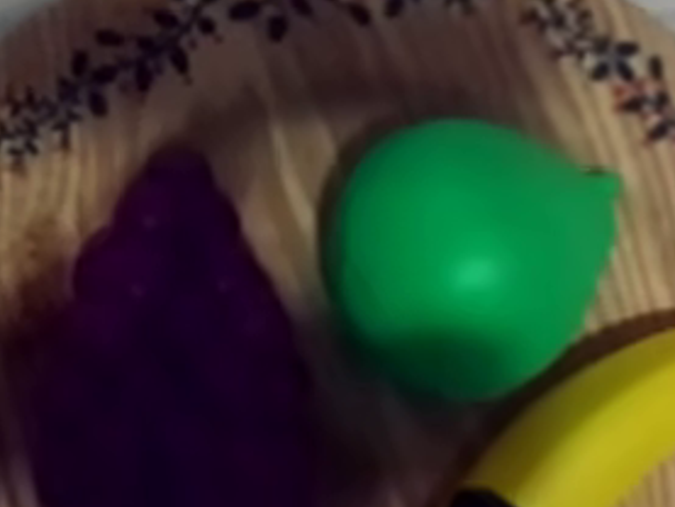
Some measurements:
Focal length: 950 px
(1) Give the 3D distance separating the point at column 634, row 386 and the pear at column 466, row 259.
Solution: Close to 6.1 cm.
(2) How far is the grapes at column 171, row 393 from me, looking through this camera?
Solution: Depth: 19.5 cm.
(3) the depth at the pear at column 466, row 259?
Solution: It's roughly 20.0 cm from the lens.
(4) the depth at the point at column 344, row 247?
Solution: Approximately 21.0 cm.
(5) Camera distance of the point at column 568, row 291?
Solution: Looks like 20.8 cm.
